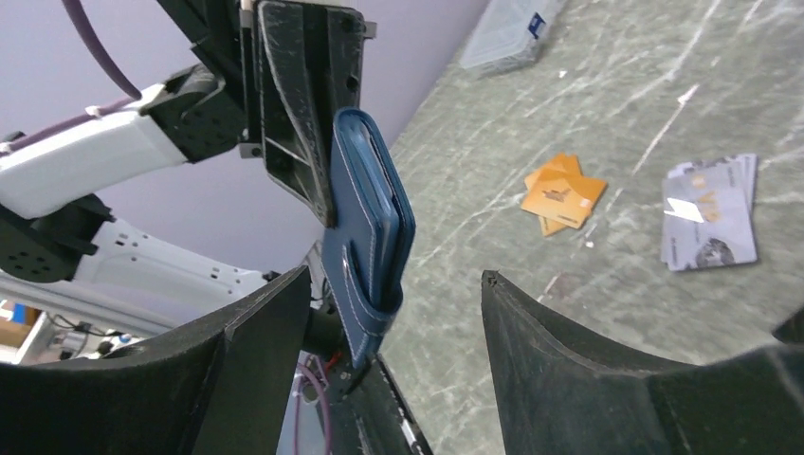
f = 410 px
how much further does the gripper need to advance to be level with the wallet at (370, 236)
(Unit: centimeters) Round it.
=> 2 centimetres
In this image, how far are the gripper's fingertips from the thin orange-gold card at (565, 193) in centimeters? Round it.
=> 33 centimetres
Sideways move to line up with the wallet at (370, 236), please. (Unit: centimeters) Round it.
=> left 1 centimetre
